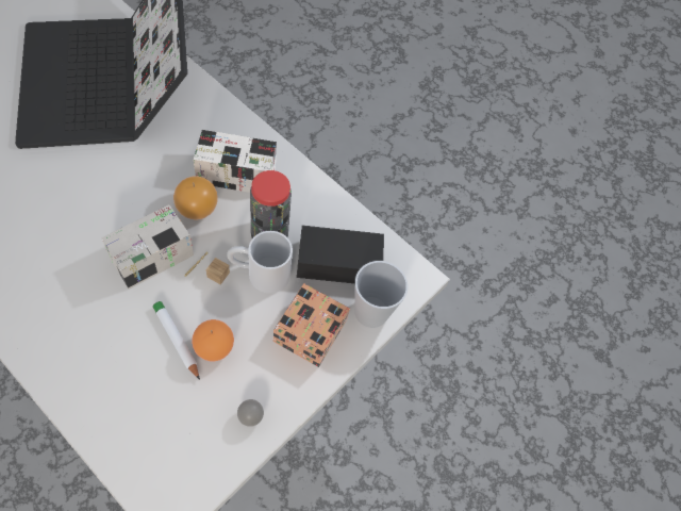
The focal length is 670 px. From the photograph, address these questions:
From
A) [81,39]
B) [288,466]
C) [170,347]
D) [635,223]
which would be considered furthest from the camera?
[635,223]

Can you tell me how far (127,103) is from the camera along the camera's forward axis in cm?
125.7

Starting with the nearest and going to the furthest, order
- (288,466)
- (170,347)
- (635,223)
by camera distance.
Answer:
(170,347)
(288,466)
(635,223)

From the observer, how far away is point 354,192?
1.972 meters

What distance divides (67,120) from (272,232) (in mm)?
479

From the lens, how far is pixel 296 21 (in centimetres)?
228.9

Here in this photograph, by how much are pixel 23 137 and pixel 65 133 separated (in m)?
0.073

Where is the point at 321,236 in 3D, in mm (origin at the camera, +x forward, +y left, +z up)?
(1111, 31, 31)

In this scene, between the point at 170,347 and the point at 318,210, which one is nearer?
the point at 170,347

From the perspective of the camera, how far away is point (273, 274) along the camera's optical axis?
105.2 centimetres

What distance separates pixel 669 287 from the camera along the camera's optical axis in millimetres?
1927

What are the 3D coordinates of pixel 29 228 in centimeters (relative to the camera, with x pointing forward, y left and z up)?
(112.1, 53.3, 4.6)

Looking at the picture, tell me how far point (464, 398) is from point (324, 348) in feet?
2.597

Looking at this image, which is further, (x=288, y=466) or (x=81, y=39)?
(x=288, y=466)

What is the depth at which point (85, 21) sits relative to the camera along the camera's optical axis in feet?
4.422

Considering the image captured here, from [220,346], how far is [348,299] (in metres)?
0.237

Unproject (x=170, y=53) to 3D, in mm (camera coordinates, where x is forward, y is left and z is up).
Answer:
(1157, 297, 353)

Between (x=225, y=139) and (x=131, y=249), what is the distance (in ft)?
0.856

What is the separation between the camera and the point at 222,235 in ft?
3.788

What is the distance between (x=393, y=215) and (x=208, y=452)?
1.109m

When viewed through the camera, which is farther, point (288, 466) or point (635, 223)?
point (635, 223)

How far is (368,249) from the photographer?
110.8 cm

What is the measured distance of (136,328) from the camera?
1.056m
